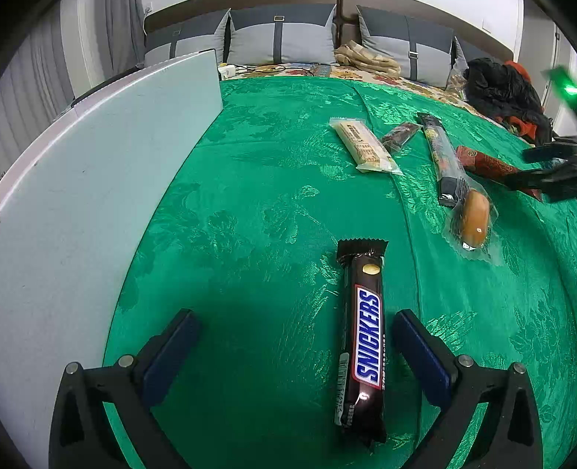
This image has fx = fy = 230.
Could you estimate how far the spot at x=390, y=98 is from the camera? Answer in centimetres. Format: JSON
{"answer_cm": 34.1}
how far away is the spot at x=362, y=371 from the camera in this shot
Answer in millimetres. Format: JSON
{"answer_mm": 75}
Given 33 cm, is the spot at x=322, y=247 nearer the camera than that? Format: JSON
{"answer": true}
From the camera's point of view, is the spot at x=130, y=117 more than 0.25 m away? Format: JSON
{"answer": false}
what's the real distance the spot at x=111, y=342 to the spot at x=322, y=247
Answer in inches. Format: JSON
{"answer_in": 5.8}
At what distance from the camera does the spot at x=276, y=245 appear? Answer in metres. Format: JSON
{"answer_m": 0.138}
